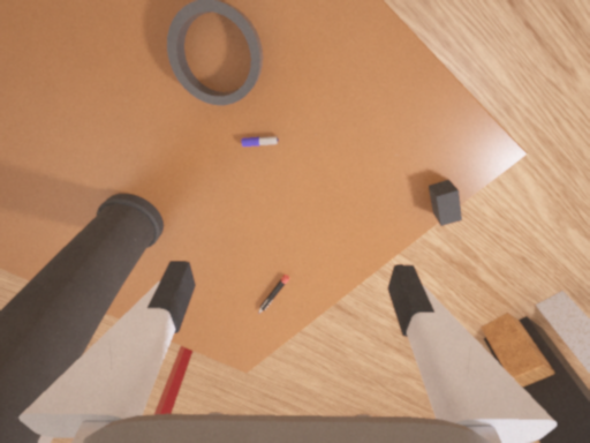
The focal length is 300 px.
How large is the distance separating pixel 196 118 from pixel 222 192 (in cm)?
10.3

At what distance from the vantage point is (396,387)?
2.202 meters

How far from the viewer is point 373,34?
1.020 feet

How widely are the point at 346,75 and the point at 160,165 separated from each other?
0.262 metres

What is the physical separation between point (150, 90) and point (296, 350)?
76.14 inches

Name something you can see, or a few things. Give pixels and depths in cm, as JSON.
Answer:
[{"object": "marker", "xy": [274, 292], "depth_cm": 51.5}, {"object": "battery", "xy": [259, 141], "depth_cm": 36.8}, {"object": "block", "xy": [445, 202], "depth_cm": 38.2}]

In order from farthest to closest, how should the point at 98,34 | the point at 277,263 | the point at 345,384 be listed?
the point at 345,384
the point at 277,263
the point at 98,34

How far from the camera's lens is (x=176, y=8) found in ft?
1.001

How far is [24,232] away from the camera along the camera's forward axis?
1.562 feet

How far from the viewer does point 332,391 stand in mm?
2272

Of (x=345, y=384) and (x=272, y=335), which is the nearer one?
(x=272, y=335)

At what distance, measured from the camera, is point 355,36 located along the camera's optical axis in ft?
1.025

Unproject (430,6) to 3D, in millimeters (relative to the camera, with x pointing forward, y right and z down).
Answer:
(945, 426, -676)

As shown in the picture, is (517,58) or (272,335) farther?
(517,58)

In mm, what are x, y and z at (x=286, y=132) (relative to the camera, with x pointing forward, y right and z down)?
(371, -11, -110)

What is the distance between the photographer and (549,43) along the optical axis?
38.86 inches

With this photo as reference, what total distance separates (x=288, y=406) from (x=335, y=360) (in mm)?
749

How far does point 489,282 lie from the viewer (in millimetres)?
1588
